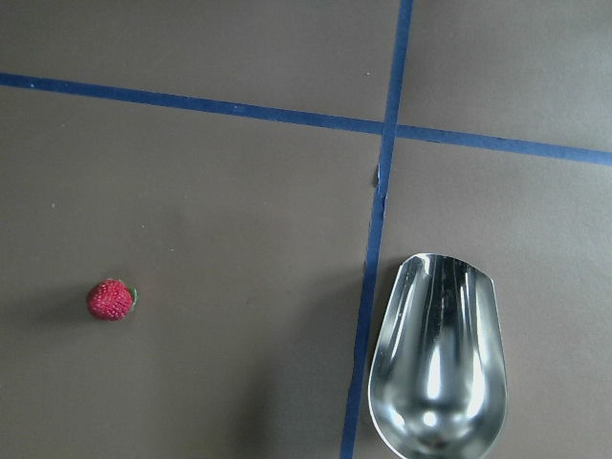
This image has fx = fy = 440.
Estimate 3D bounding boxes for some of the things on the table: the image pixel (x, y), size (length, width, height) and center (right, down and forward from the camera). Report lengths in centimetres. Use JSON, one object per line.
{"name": "red raspberry", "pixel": [110, 299], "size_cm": [3.0, 2.4, 3.2], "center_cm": [-14.5, 5.3, 33.3]}

